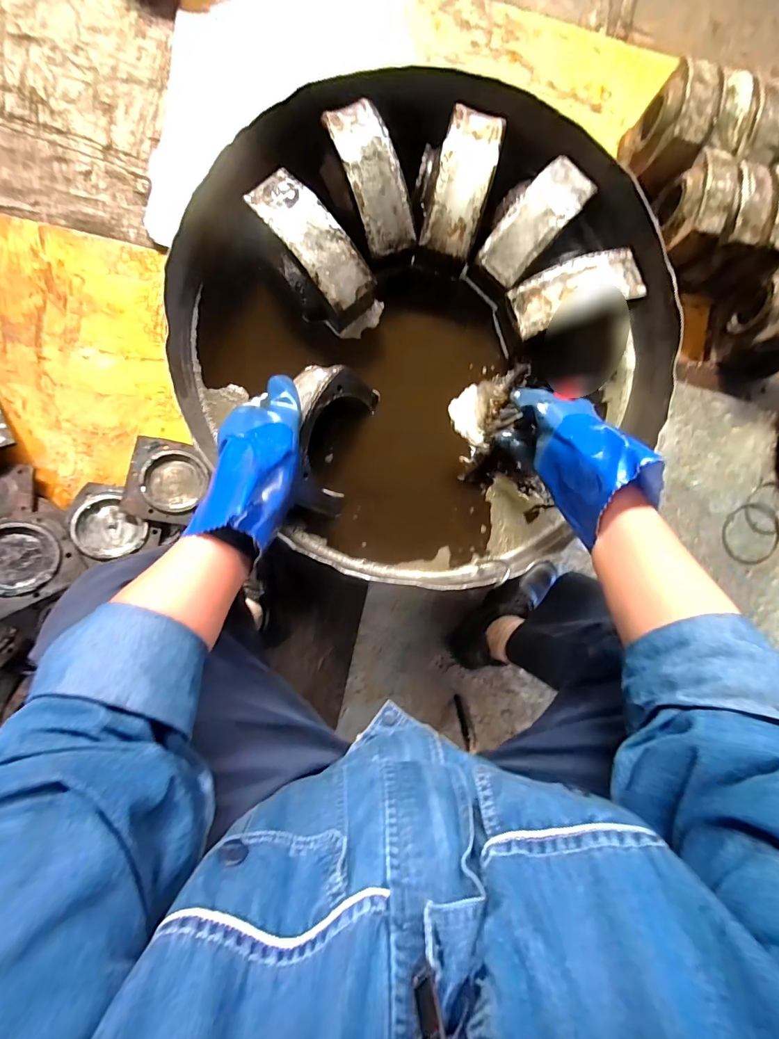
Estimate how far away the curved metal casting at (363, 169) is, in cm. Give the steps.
Edges: (348, 105), (401, 252)
Physical span ≈ 18.0 cm
Apparent span = √((401 − 348)² + (252 − 105)²) = 156 px
Focal length ≈ 410 px
Depth = focal length × physical span ÷ apparent span = 410 × 18.0 ÷ 156 = 47.3 cm
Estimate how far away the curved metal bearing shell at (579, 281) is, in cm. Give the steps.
Edges: (512, 312), (637, 266)
Physical span ≈ 15.8 cm
Apparent span = √((637 − 512)² + (312 − 266)²) = 133 px
Depth = focal length × physical span ÷ apparent span = 410 × 15.8 ÷ 133 = 48.7 cm
